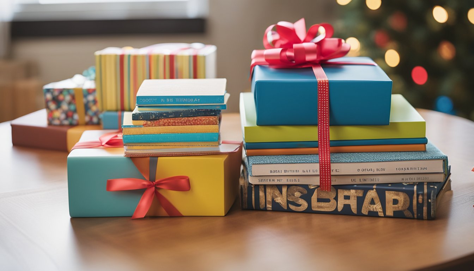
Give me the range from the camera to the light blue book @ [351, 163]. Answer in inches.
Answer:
I'd estimate 34.5 in.
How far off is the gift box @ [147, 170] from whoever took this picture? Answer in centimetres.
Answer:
It's about 89.2 cm away.
